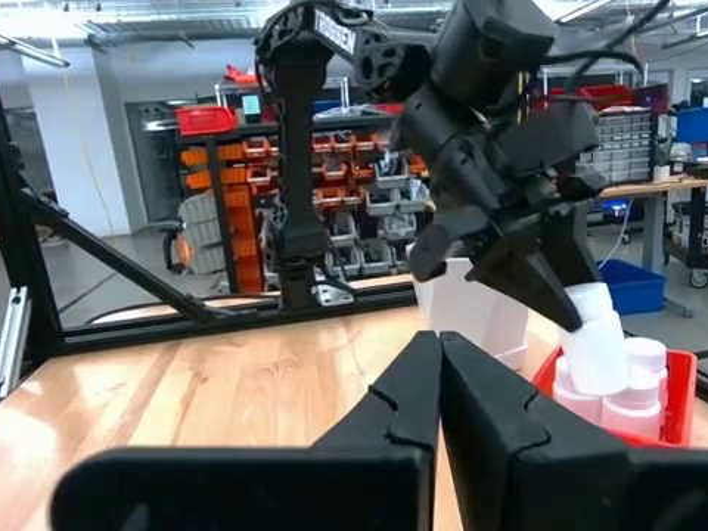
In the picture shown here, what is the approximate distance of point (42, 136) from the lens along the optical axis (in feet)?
16.469

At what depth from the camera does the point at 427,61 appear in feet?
1.148

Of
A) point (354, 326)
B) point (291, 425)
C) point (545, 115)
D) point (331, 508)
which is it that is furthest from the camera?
point (354, 326)

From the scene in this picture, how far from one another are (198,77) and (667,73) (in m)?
4.786

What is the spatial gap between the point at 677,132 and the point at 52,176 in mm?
5521

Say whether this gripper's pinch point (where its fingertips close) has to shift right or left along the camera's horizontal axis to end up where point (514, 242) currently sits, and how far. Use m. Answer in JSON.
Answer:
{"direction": "right", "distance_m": 0.084}

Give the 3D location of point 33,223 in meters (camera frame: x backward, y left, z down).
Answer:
(-0.669, 0.428, -0.056)

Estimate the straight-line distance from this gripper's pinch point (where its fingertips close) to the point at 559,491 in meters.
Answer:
0.063

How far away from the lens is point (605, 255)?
330.4 cm

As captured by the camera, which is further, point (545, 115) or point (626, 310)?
point (626, 310)

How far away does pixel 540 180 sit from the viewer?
32.2 centimetres

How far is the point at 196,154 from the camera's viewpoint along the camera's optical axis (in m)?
2.606

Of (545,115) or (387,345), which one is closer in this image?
(545,115)

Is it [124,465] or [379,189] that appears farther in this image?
[379,189]

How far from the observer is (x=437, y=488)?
1.156 ft

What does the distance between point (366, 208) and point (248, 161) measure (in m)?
0.659

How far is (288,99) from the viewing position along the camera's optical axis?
2.005ft

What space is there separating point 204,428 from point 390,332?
28.0 cm

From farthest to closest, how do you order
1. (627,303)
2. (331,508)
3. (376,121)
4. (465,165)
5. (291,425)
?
(627,303), (376,121), (291,425), (465,165), (331,508)

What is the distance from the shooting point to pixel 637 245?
3.442 m

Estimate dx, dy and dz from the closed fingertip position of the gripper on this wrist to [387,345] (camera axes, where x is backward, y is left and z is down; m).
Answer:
(-0.511, -0.025, 0.085)

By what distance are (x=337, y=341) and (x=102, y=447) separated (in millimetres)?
294

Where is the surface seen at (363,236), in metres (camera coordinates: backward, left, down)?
(-2.606, -0.058, -0.156)

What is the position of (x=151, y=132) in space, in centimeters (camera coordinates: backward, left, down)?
(-510.8, 208.7, -138.3)

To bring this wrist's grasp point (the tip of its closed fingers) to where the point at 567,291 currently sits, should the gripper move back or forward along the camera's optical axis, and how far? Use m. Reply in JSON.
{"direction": "forward", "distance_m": 0.216}

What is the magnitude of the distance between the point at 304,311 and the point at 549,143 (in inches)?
20.02

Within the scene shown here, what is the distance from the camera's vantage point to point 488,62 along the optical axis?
30.7 cm
